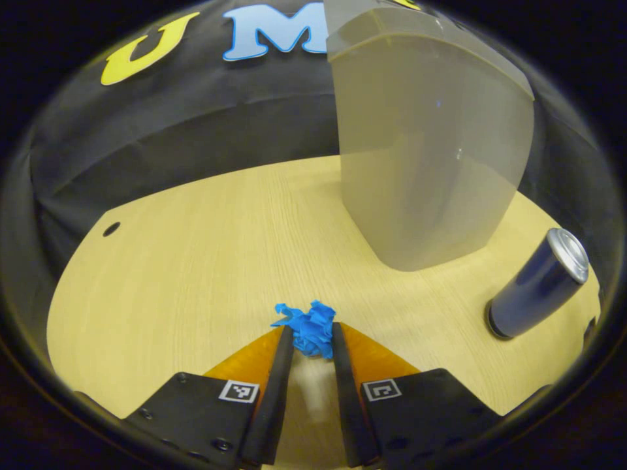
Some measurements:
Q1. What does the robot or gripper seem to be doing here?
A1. It seems to be holding a crumpled blue item, perhaps to drop it into the bin.

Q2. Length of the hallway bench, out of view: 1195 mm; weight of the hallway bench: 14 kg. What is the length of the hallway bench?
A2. 1195 mm

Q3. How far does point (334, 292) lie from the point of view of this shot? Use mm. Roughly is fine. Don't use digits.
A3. Two hundred seven millimetres.

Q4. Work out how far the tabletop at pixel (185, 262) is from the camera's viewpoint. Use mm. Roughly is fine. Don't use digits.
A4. Two hundred fifty-three millimetres.

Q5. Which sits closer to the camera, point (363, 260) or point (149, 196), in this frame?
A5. Point (363, 260).

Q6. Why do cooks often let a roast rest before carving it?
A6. Resting helps the meat keep its juices when it is cut.

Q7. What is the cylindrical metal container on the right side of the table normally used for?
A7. Holding a drink

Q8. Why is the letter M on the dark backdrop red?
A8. The letter M isn't red; it is light blue.

